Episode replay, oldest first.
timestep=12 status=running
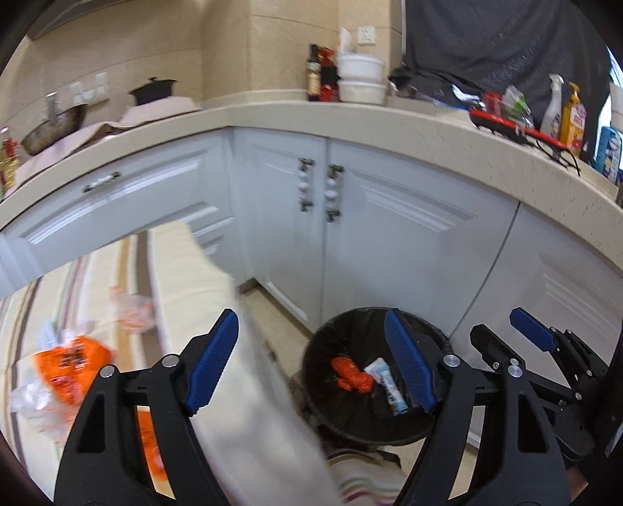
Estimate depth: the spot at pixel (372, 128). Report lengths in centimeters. The estimated depth of the spot at pixel (372, 128) from the camera is 30.6cm.
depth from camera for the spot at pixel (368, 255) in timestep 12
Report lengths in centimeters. In camera coordinates, the spot at pixel (368, 255) in timestep 12 has a depth of 46.2cm.
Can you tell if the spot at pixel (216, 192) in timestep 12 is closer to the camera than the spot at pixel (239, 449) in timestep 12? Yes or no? no
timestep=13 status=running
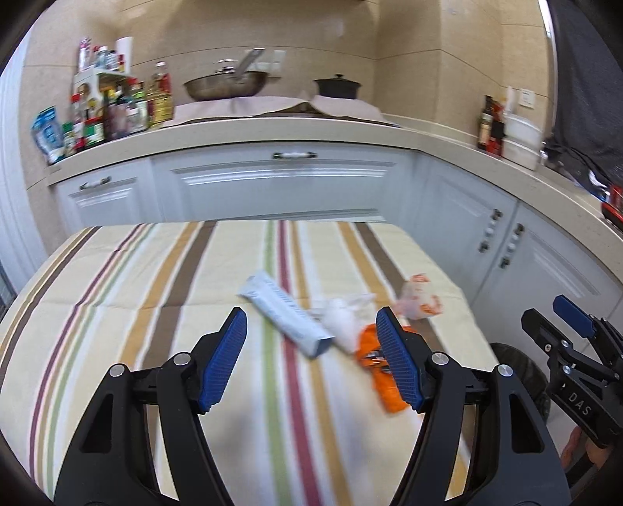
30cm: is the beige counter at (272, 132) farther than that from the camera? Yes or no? yes
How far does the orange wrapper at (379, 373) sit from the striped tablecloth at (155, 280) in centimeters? Measured in 3D, the distance from the striped tablecloth at (155, 280) to the orange wrapper at (379, 373) is 29.6cm.
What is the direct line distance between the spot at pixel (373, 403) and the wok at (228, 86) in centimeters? The estimated distance from the wok at (228, 86) to the spot at pixel (373, 403) is 83.3cm.
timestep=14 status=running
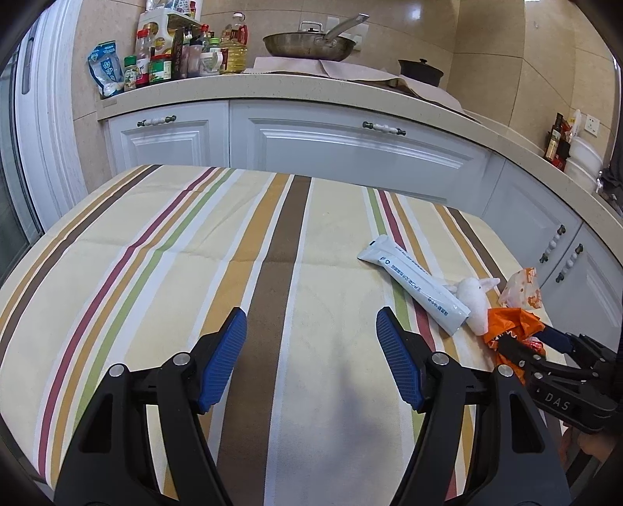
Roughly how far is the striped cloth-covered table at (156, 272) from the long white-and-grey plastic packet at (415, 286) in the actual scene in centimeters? A straight line from the striped cloth-covered table at (156, 272) to the long white-and-grey plastic packet at (415, 286) would be 24.2cm long.
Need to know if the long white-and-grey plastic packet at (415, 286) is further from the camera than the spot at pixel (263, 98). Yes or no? no
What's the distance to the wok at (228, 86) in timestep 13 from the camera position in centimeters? The distance from the camera to the wok at (228, 86) in timestep 13 is 58.7cm.
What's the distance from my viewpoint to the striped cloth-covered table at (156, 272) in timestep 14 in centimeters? From the lens, the striped cloth-covered table at (156, 272) in timestep 14 is about 19.7cm away.
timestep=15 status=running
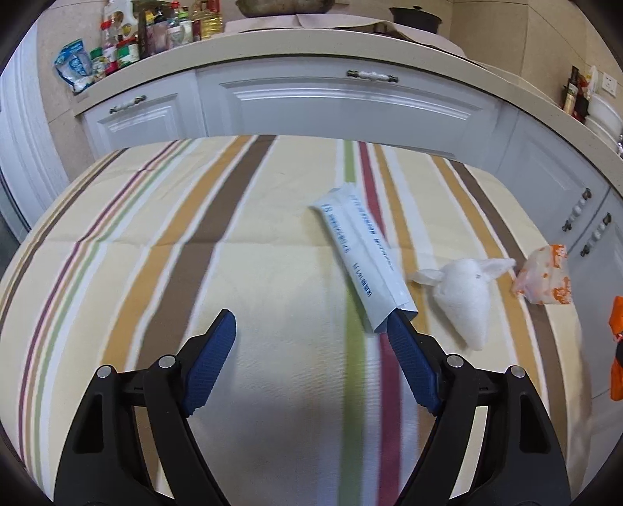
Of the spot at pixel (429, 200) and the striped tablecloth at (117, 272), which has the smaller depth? Out of the spot at pixel (429, 200) and the striped tablecloth at (117, 272), closest to the camera is the striped tablecloth at (117, 272).
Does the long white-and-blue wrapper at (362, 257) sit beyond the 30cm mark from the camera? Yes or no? no
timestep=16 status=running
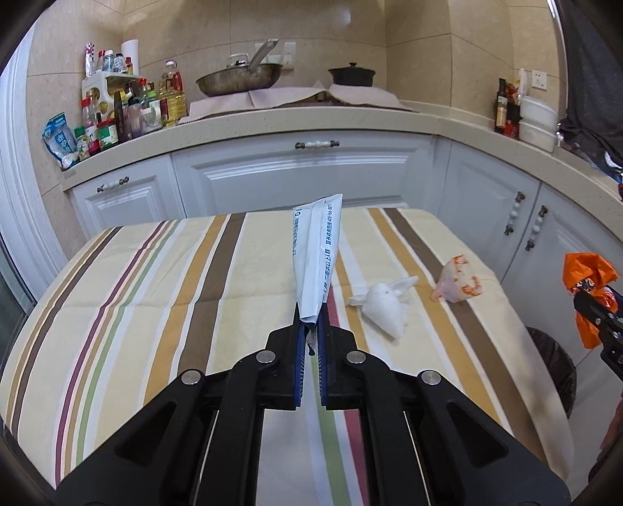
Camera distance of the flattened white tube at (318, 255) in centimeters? The distance between the lens and the flattened white tube at (318, 255) is 12.1cm.
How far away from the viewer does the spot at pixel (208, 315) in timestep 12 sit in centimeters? The spot at pixel (208, 315) in timestep 12 has a depth from the camera of 22.0cm.
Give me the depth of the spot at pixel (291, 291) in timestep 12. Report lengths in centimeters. The camera is separated from the spot at pixel (291, 291) in timestep 12 by 78.7cm.
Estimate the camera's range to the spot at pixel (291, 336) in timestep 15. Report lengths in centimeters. From the lens, the spot at pixel (291, 336) in timestep 15 is about 12.9cm away.
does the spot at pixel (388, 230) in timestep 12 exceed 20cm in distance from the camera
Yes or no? yes
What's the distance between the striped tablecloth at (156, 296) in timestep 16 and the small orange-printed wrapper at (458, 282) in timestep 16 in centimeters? As the crow flies, the striped tablecloth at (156, 296) in timestep 16 to the small orange-printed wrapper at (458, 282) in timestep 16 is 35.5cm.
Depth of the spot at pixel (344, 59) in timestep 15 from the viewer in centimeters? Along the camera's viewing axis, the spot at pixel (344, 59) in timestep 15 is 38.3cm out.
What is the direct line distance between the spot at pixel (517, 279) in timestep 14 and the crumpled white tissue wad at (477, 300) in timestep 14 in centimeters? distance from the spot at pixel (517, 279) in timestep 14 to the crumpled white tissue wad at (477, 300) in timestep 14 is roughly 8.9cm
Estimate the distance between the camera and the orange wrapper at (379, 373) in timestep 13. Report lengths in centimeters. The orange wrapper at (379, 373) in timestep 13 is at a depth of 18.3cm.
